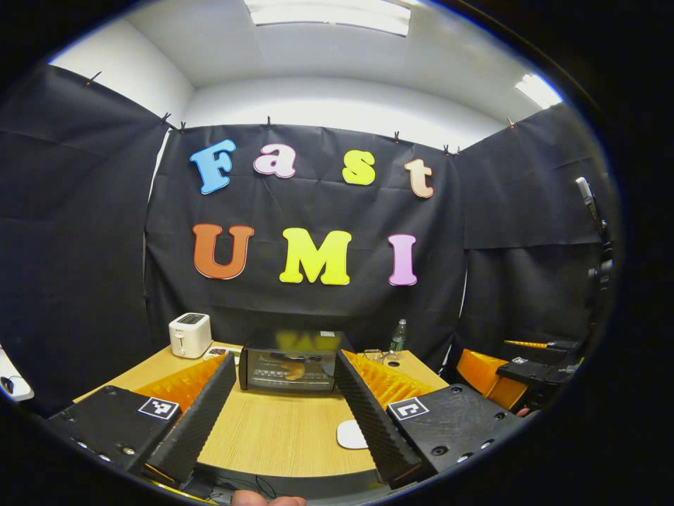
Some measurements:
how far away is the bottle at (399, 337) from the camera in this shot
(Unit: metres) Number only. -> 0.818
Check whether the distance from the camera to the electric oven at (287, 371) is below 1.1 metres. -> Yes
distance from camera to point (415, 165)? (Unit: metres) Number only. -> 1.118
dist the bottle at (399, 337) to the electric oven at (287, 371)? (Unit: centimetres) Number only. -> 48.7
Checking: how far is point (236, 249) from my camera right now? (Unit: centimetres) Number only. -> 93.7
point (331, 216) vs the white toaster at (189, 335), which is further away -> point (331, 216)
